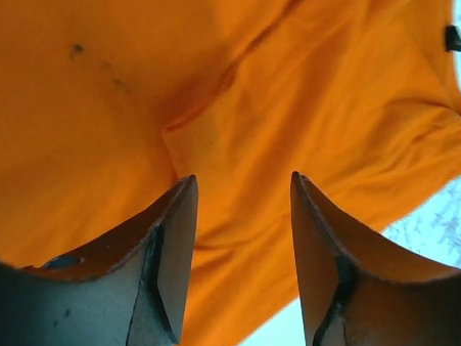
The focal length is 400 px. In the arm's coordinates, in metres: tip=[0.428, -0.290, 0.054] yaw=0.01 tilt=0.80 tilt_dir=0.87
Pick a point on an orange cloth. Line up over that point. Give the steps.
Orange cloth: at (121, 39)
Where the gripper would land: (199, 156)
Error right in the picture ≈ -0.028 m
Error up in the picture ≈ 0.051 m
Picture right, in the arm's axes = (cos(yaw), sin(yaw)) = (cos(0.01), sin(0.01)) = (1.000, 0.010)
Picture up, in the arm's axes = (-sin(yaw), cos(yaw)) = (-0.010, 1.000)
Move = error right × picture right + error up × picture up = -0.028 × (1.000, 0.010) + 0.051 × (-0.010, 1.000) = (-0.029, 0.051) m
New position = tip + move = (0.428, -0.290) + (-0.029, 0.051) = (0.399, -0.239) m
Length of the move = √((-0.029)² + 0.051²) = 0.059 m
Already lined up (within 0.02 m)? 0.059 ≥ 0.02, so no
